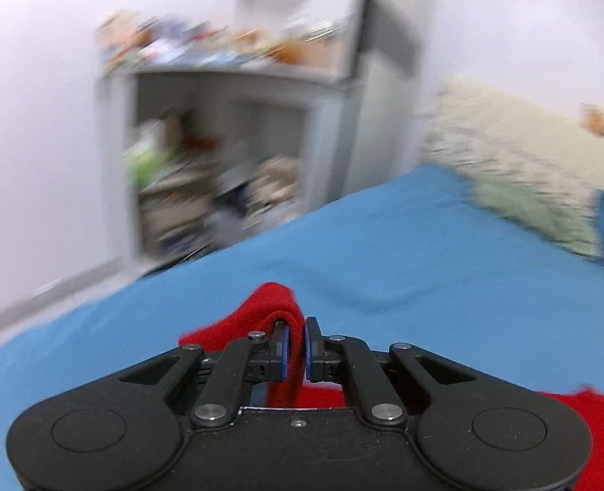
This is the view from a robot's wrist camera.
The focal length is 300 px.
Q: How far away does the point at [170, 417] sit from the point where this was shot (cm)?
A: Roughly 5.3cm.
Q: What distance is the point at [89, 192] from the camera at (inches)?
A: I'd estimate 30.0in.
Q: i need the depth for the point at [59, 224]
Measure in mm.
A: Close to 709mm.
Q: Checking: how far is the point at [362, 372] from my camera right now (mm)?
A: 79mm, roughly.
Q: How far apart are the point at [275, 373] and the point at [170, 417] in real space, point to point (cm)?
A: Close to 5.1cm.
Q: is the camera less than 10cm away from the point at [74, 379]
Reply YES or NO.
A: NO
